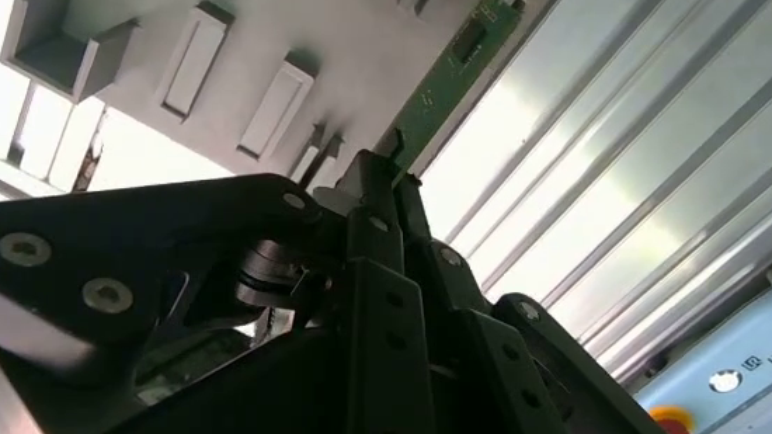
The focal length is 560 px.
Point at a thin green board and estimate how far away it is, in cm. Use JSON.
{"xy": [491, 21], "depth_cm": 15.6}
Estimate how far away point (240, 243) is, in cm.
10.5
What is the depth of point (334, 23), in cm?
26.3
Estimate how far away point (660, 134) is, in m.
0.285
